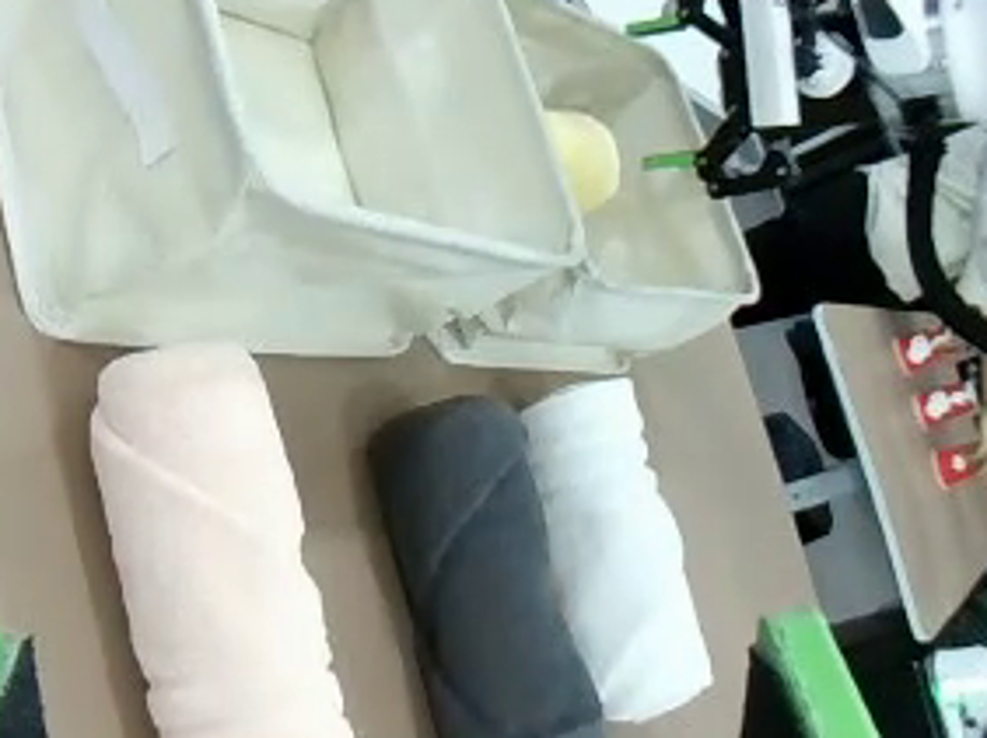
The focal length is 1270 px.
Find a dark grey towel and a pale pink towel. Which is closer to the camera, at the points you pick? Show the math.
Dark grey towel: pixel (509, 687), depth ≈ 60.4 cm
Pale pink towel: pixel (190, 459), depth ≈ 48.8 cm
Depths: 48.8 < 60.4
Closer to the camera: pale pink towel
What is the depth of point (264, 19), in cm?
74.1
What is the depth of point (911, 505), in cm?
203.8
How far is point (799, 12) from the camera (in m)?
0.702
